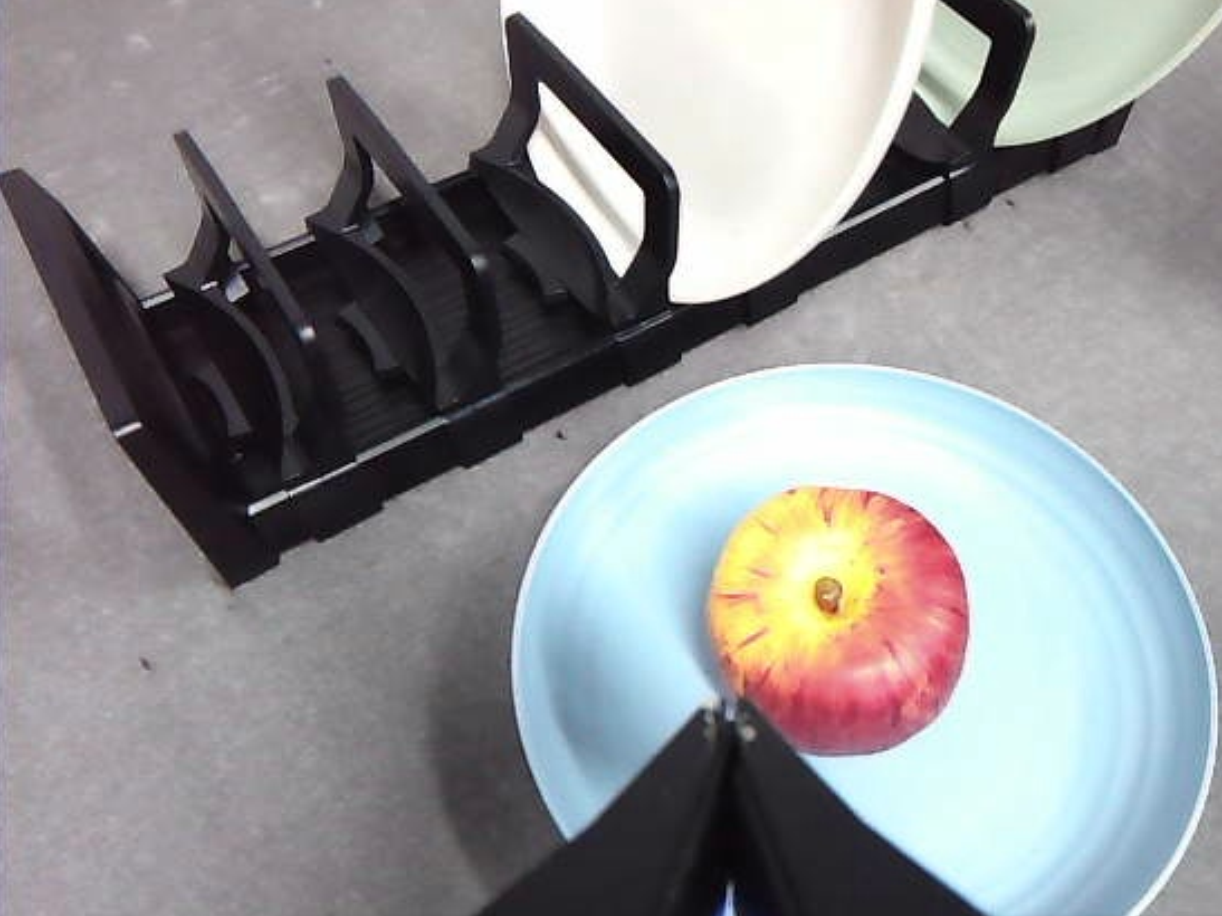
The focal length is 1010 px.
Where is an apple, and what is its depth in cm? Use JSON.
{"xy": [836, 606], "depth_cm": 27.6}
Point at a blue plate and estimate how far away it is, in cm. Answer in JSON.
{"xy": [1051, 796], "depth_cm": 29.4}
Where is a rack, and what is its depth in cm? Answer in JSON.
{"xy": [304, 376], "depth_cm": 29.3}
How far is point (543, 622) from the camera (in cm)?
30.6
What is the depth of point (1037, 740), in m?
0.303
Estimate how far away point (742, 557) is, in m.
0.290
